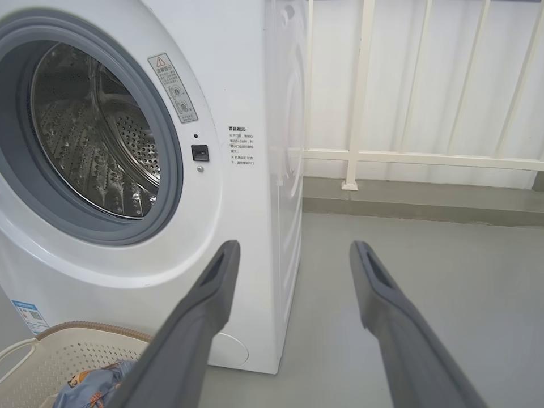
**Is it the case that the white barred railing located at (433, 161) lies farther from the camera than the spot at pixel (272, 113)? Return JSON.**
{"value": true}

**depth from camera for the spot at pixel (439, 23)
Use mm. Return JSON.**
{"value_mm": 913}

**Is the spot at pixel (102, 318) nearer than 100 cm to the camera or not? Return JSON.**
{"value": true}

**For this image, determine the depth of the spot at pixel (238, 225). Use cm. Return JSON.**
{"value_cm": 38.0}

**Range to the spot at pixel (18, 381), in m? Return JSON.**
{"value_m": 0.459}

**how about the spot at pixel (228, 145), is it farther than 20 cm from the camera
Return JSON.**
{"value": true}

